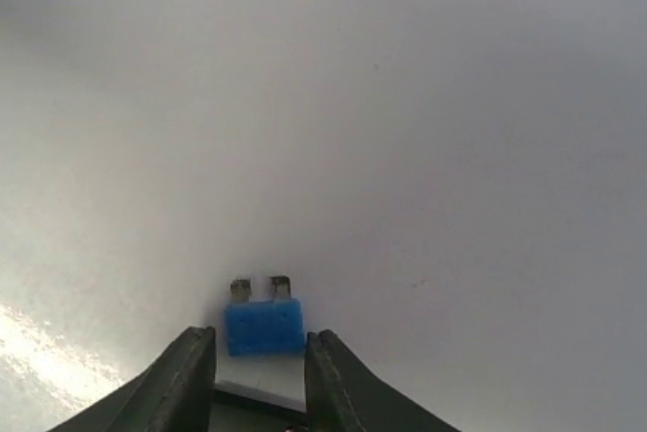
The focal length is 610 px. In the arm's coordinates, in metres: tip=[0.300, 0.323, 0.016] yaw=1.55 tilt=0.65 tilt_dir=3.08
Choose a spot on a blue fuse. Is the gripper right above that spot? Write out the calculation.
Blue fuse: pixel (263, 326)
Where the gripper would land: (247, 339)
Gap right in the picture ≈ 0.004 m
Gap up in the picture ≈ 0.003 m
Picture right, in the arm's axes = (cos(yaw), sin(yaw)) = (cos(1.55), sin(1.55)) = (0.021, 1.000)
Picture up, in the arm's axes = (-sin(yaw), cos(yaw)) = (-1.000, 0.021)
Move = gap right · picture right + gap up · picture up = 0.004 · (0.021, 1.000) + 0.003 · (-1.000, 0.021) = (-0.003, 0.004) m
New position = tip + move = (0.300, 0.323) + (-0.003, 0.004) = (0.297, 0.327) m
Distance to move = √((-0.003)² + 0.004²) = 0.005 m
Lined up (within 0.02 m)? 0.005 < 0.02, so yes
